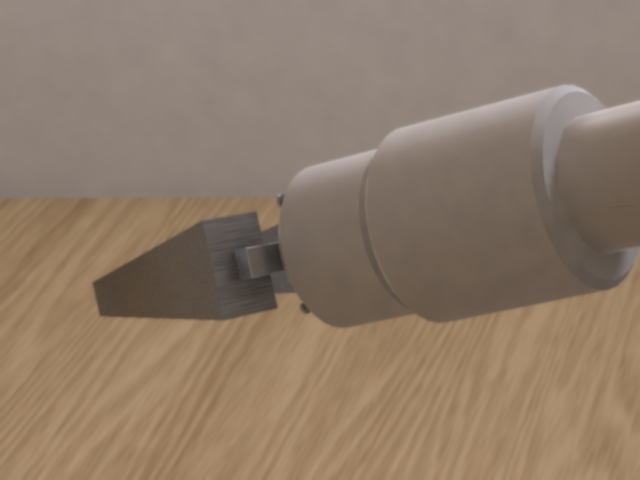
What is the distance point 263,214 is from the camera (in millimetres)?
3044

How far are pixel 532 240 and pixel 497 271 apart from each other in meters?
0.020

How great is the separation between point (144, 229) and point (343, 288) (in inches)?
87.21

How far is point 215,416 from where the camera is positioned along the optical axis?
8.462 ft

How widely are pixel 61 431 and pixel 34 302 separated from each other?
1.030 feet

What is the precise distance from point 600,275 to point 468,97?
2.267 m

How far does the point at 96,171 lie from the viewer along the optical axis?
10.107ft

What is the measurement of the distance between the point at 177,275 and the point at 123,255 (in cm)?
213.4

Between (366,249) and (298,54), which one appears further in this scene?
(298,54)

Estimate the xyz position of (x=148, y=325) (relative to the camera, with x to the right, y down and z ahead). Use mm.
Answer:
(-206, 103, 2773)

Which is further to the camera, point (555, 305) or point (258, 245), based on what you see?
point (555, 305)

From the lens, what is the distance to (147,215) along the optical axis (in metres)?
3.047

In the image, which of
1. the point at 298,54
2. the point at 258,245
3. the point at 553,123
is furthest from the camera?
the point at 298,54

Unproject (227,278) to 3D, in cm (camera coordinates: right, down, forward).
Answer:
(-3.2, 1.3, 80.4)

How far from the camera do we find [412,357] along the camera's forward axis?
2693 mm

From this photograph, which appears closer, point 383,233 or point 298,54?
point 383,233

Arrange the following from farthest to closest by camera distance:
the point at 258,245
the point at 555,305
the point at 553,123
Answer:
the point at 555,305 > the point at 258,245 > the point at 553,123

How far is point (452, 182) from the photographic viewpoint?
767 millimetres

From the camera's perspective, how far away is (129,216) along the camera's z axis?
3045mm

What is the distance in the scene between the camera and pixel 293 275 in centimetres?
81.5

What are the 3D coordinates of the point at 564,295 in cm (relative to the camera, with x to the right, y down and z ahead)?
(8.2, 1.9, 77.6)

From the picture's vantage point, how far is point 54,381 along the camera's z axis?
2655 mm
